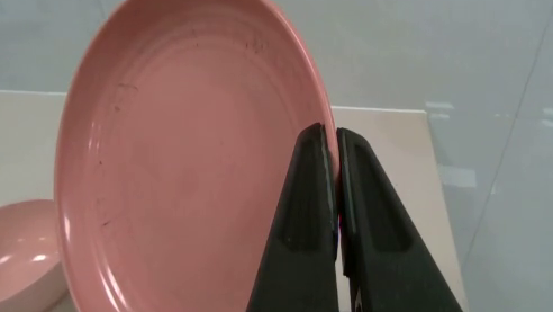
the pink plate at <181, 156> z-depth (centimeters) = 18.3
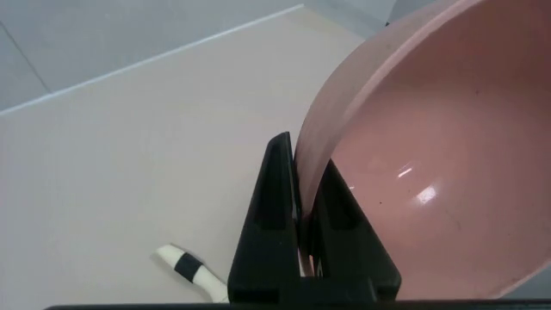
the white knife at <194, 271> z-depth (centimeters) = 31.8
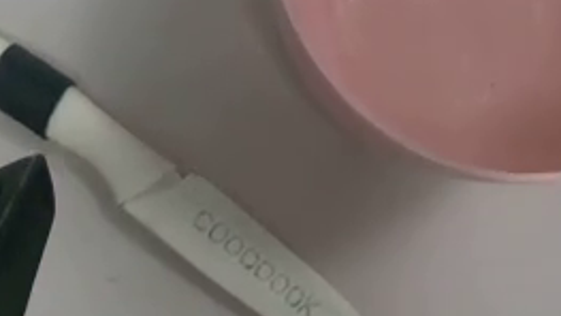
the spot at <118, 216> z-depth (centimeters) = 25.3
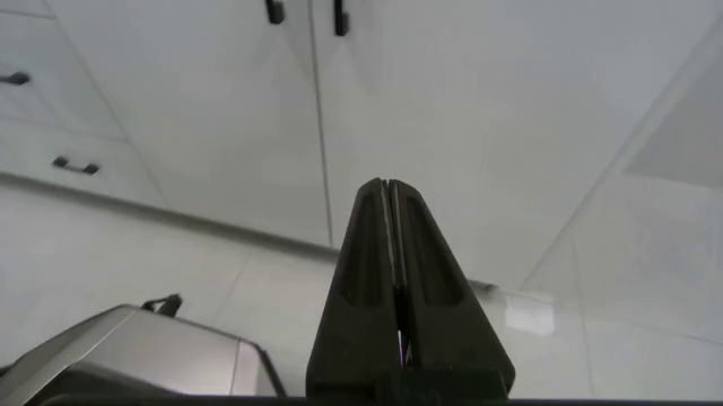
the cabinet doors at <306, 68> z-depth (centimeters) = 48.5
